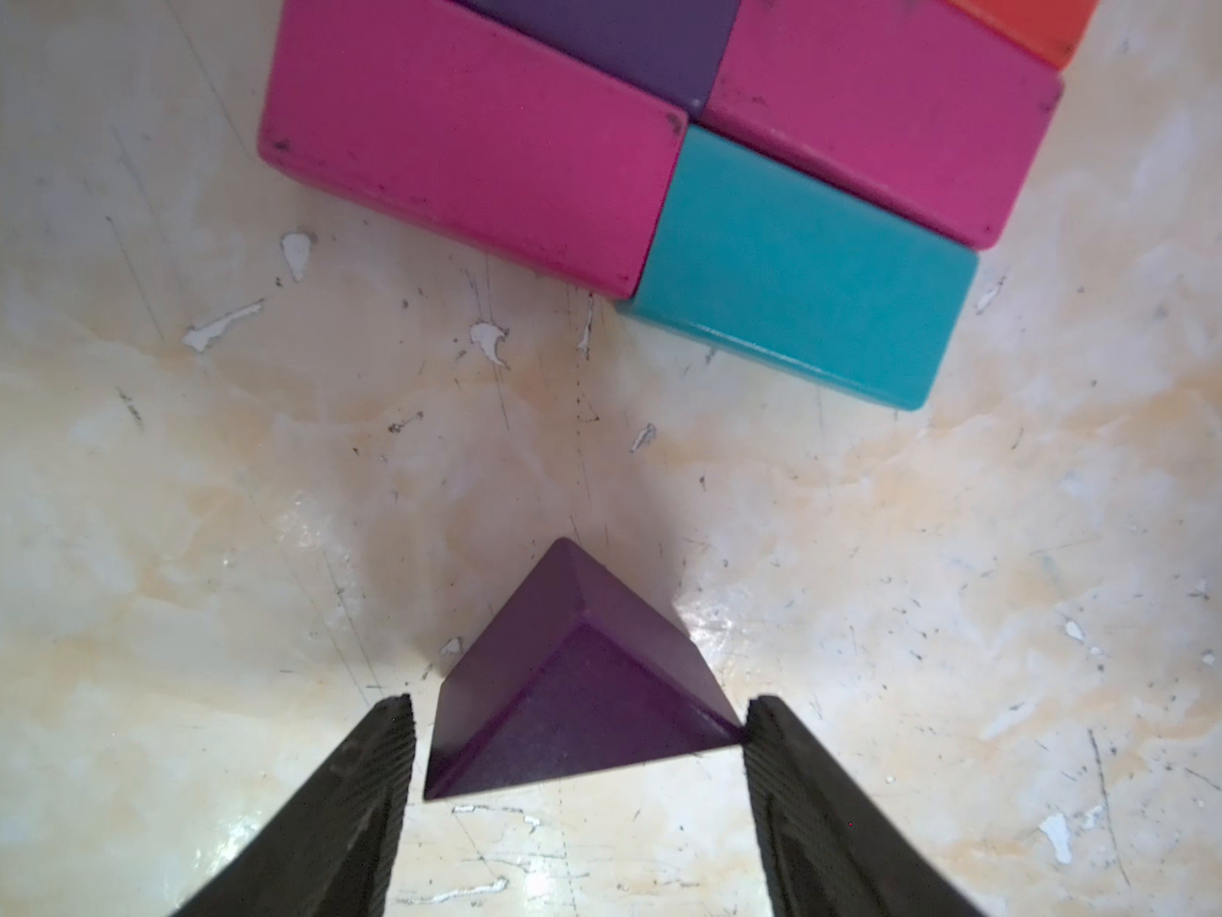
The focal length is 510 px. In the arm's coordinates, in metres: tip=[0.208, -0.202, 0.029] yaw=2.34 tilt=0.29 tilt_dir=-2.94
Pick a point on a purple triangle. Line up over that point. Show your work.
Purple triangle: at (571, 689)
Spot straight below the gripper: (573, 730)
Gap right in the image ~ -0.002 m
Gap up in the image ~ 0.014 m
Image right, in the arm's axes = (cos(yaw), sin(yaw)) = (cos(2.34), sin(2.34)) = (-0.696, 0.718)
Image up, in the arm's axes = (-sin(yaw), cos(yaw)) = (-0.718, -0.696)
Move = gap right * image right + gap up * image up = -0.002 * (-0.696, 0.718) + 0.014 * (-0.718, -0.696) = (-0.009, -0.011) m
Target = tip + move = (0.208, -0.202) + (-0.009, -0.011) = (0.199, -0.213) m
Length of the move = sqrt((-0.009)**2 + (-0.011)**2) = 0.014 m
Lined up already (within 0.02 m)? 0.014 < 0.02, so yes
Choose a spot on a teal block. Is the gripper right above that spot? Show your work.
Teal block: at (800, 294)
Spot straight below the gripper: (573, 730)
Gap right in the image ~ 0.042 m
Gap up in the image ~ 0.074 m
Image right, in the arm's axes = (cos(yaw), sin(yaw)) = (cos(2.34), sin(2.34)) = (-0.696, 0.718)
Image up, in the arm's axes = (-sin(yaw), cos(yaw)) = (-0.718, -0.696)
Move = gap right * image right + gap up * image up = 0.042 * (-0.696, 0.718) + 0.074 * (-0.718, -0.696) = (-0.082, -0.021) m
Target = tip + move = (0.208, -0.202) + (-0.082, -0.021) = (0.126, -0.223) m
Length of the move = sqrt((-0.082)**2 + (-0.021)**2) = 0.085 m
Lined up (within 0.02 m)? 0.085 >= 0.02, so no
